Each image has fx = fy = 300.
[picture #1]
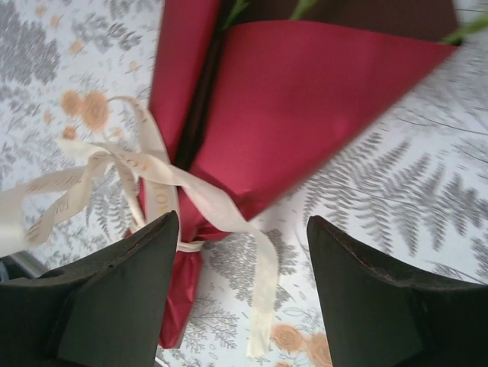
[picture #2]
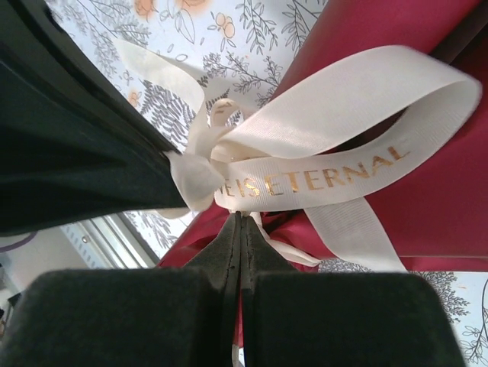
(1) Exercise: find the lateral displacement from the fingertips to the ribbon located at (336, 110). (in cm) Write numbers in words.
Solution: three centimetres right
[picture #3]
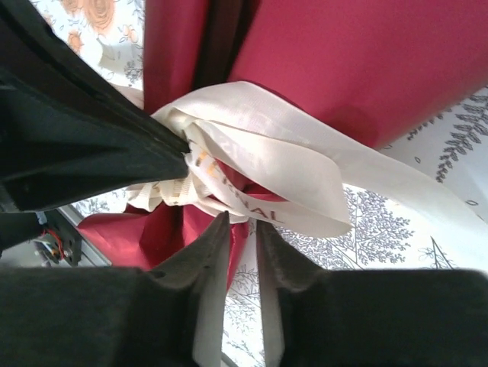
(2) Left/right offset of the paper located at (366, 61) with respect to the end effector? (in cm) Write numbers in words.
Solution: four centimetres right
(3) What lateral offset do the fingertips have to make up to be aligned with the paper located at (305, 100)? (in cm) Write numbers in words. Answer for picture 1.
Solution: four centimetres right
